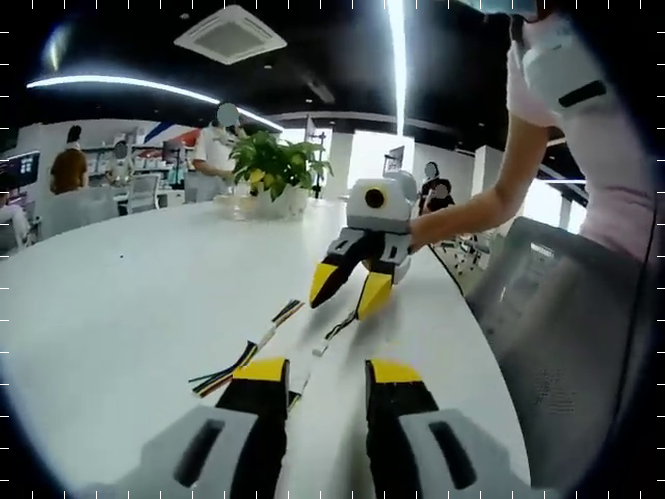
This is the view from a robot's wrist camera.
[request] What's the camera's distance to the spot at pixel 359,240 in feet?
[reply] The depth of the spot at pixel 359,240 is 0.8 ft.
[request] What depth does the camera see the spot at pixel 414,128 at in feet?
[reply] From the lens, the spot at pixel 414,128 is about 15.2 ft away.
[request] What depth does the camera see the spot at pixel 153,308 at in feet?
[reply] The camera's distance to the spot at pixel 153,308 comes out to 0.6 ft.
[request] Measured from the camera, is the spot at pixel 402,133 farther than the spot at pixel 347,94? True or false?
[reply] True.
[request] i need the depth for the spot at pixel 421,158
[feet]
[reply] The distance between the lens and the spot at pixel 421,158 is 15.9 ft.
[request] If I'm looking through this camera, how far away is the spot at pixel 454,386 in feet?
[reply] Seen from the camera, the spot at pixel 454,386 lies at a depth of 0.5 ft.
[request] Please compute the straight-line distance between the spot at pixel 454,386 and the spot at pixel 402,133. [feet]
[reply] As the crow flies, the spot at pixel 454,386 to the spot at pixel 402,133 is 19.6 ft.
